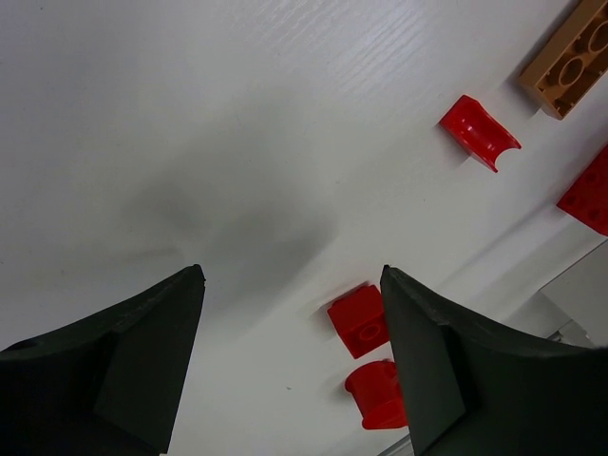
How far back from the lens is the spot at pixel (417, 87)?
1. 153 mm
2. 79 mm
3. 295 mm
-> 1. 153 mm
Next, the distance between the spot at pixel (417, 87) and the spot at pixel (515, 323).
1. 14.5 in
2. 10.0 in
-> 2. 10.0 in
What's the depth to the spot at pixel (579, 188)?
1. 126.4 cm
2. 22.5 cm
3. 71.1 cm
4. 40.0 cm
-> 2. 22.5 cm
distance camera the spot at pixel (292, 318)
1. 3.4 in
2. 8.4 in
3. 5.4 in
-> 2. 8.4 in
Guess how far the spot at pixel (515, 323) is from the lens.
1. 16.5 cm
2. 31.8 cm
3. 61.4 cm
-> 2. 31.8 cm
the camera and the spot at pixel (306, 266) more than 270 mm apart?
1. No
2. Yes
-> 1. No
